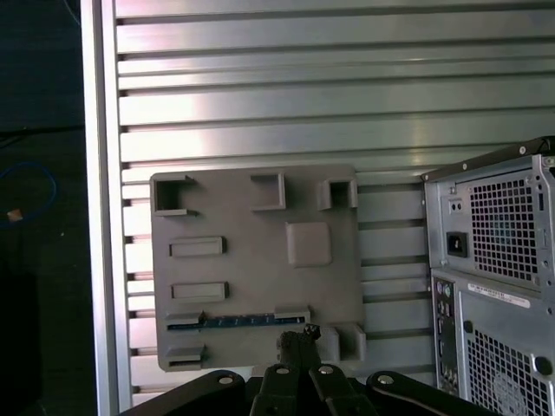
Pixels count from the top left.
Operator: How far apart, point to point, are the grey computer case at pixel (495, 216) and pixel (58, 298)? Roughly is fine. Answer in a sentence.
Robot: The distance separating the grey computer case at pixel (495, 216) and pixel (58, 298) is roughly 1306 mm.
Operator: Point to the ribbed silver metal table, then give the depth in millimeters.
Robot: (260, 104), 373 mm
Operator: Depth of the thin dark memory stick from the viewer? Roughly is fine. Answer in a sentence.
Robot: Judging by eye, the thin dark memory stick is 343 mm from the camera.
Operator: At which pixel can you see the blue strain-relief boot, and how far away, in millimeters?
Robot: I can't spot any blue strain-relief boot.
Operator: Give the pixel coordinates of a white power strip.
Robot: I'd need a view that shows the white power strip, and this one doesn't.
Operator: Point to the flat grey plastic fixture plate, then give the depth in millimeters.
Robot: (251, 259), 360 mm
